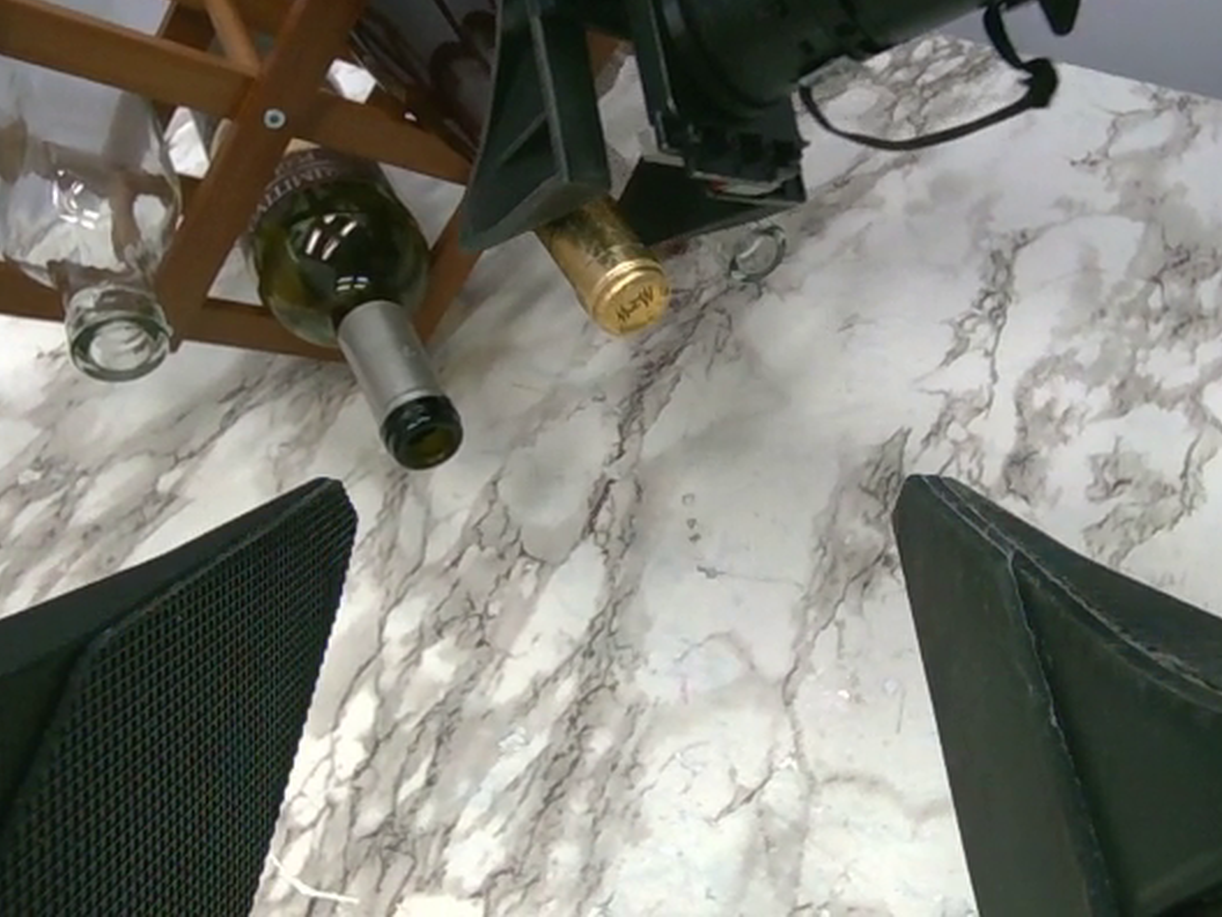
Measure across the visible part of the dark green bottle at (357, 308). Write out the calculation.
Actual span ≈ 5.8 cm
Opposite edges: (311, 341), (427, 260)
Apparent span = sqrt((427 - 311)^2 + (341 - 260)^2) = 141 px
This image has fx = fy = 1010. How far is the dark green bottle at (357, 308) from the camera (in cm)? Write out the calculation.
Depth = focal length * actual span / apparent span = 1010 * 5.8 / 141 = 41.5 cm
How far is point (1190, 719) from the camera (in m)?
0.069
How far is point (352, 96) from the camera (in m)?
0.392
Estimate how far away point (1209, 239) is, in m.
0.493
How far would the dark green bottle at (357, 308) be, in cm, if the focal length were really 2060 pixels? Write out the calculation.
Depth = focal length * actual span / apparent span = 2060 * 5.8 / 141 = 84.7 cm
